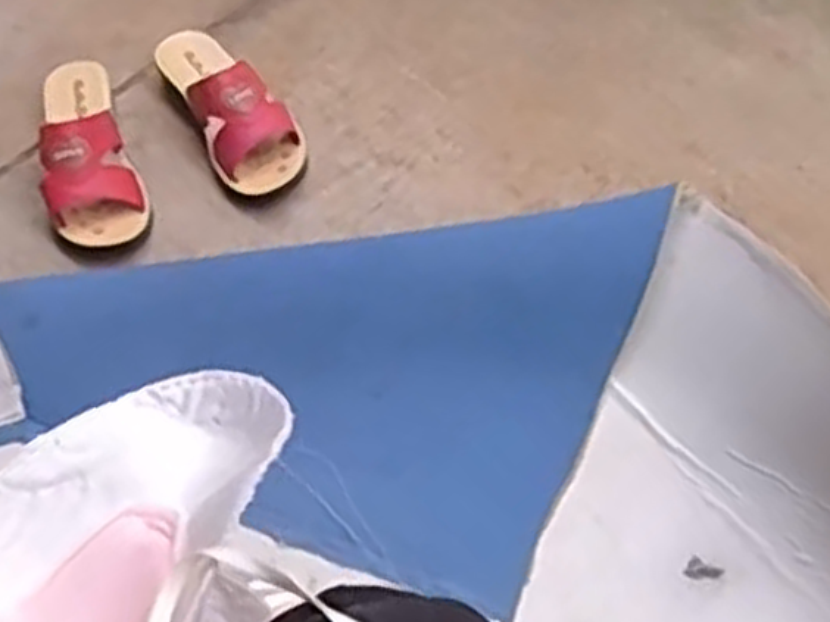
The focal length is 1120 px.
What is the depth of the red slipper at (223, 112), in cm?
107.2
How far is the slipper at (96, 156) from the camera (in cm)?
104.2
